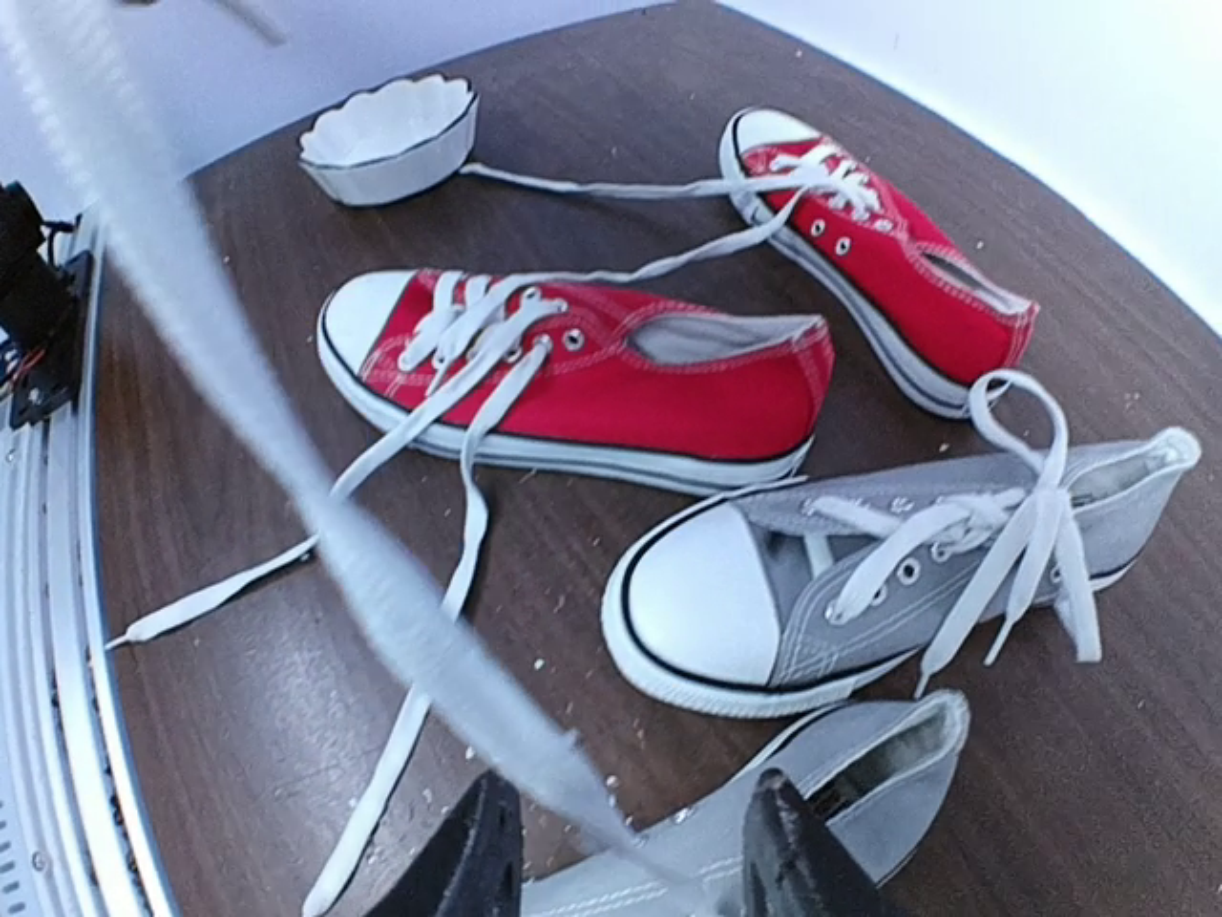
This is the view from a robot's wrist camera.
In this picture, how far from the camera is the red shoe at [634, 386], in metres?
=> Approx. 0.266m.
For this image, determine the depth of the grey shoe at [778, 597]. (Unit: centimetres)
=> Approx. 21.1cm.
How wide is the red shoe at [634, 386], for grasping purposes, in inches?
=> Approx. 3.2in.
